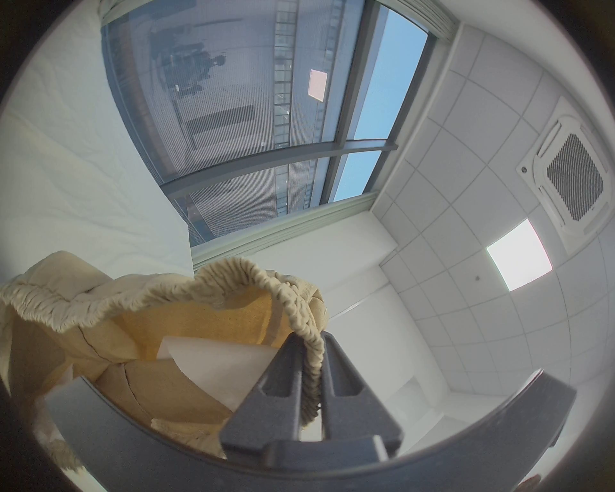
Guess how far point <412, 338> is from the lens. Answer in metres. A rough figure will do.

2.2

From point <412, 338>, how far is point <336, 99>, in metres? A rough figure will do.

3.3

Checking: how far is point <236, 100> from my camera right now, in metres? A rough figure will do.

0.8

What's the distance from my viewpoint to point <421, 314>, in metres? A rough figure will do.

2.2

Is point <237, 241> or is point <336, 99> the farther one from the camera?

point <237, 241>

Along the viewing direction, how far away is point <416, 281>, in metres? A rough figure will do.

2.2

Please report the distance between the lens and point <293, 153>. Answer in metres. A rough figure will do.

1.3

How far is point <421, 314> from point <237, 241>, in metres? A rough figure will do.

2.9

